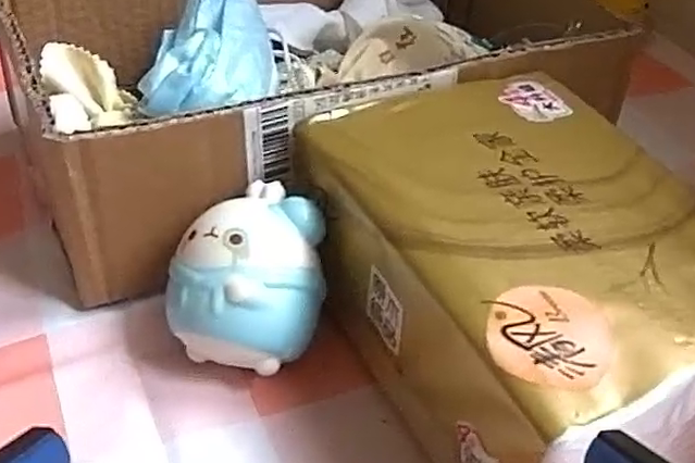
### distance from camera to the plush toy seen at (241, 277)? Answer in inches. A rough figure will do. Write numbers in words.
Nine inches

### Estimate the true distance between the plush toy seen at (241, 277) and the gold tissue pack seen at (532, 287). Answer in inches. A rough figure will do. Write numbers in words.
Three inches

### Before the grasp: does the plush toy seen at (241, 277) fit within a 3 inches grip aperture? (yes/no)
Yes

